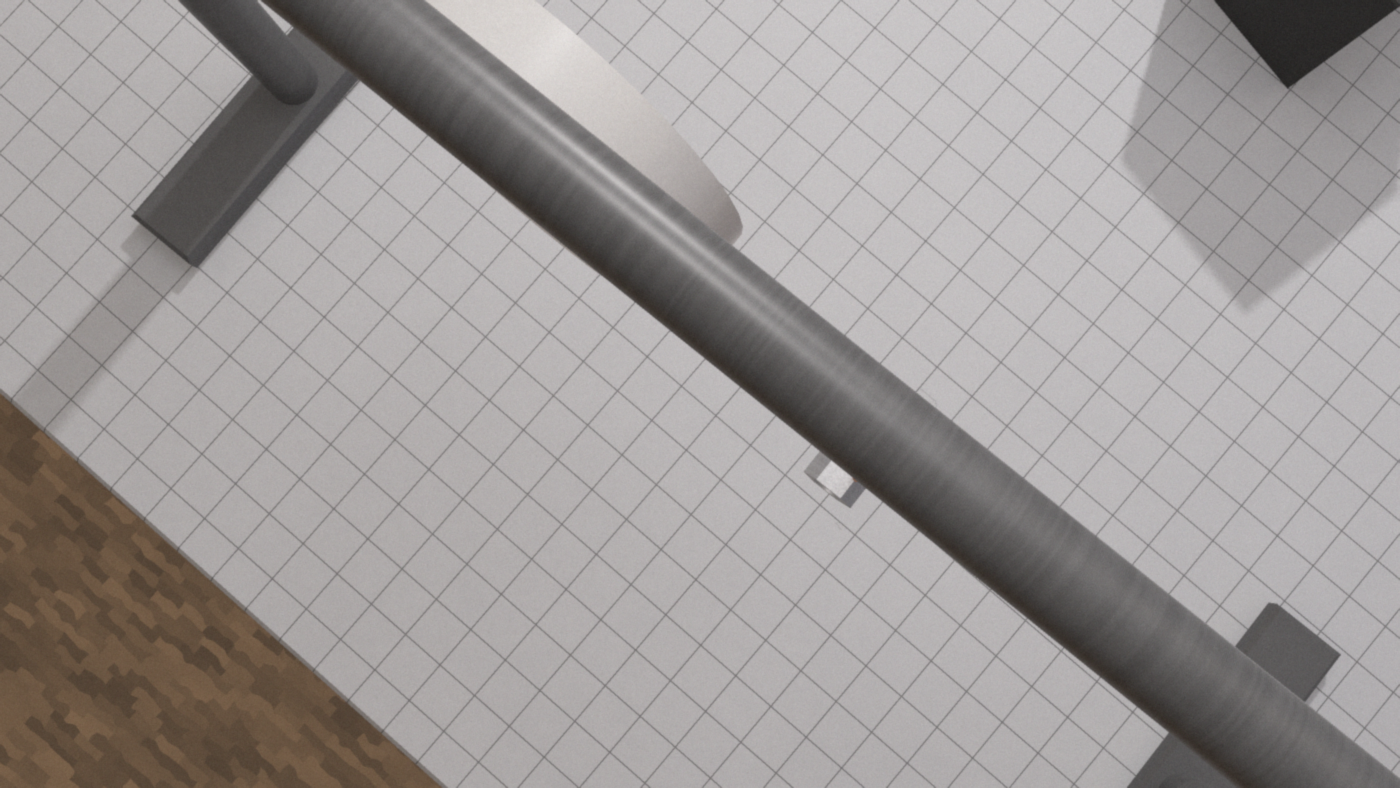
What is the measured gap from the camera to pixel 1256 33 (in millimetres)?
539

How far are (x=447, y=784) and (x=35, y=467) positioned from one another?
0.846m

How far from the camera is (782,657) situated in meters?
0.527

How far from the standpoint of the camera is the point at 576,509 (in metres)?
0.532

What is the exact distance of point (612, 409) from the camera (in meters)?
0.535

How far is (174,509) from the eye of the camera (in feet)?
1.745

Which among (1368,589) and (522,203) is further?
(1368,589)

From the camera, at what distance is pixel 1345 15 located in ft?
1.593

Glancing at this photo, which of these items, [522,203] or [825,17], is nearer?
[522,203]

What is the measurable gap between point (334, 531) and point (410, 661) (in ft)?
0.190

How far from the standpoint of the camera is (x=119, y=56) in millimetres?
548

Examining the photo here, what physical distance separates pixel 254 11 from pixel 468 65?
0.825 feet

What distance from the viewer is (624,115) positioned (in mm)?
264

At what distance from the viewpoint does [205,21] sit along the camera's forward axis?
445 millimetres

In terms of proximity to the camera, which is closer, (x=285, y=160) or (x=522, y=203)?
(x=522, y=203)

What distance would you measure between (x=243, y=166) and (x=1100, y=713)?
0.389 metres

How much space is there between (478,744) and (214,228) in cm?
22.2

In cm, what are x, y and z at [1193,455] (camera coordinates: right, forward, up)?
(19.1, 53.4, -2.4)

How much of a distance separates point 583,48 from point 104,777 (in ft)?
3.669

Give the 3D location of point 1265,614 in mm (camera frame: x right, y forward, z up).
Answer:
(214, 521, -83)

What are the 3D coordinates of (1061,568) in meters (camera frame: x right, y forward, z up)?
(0.061, 0.233, -0.030)
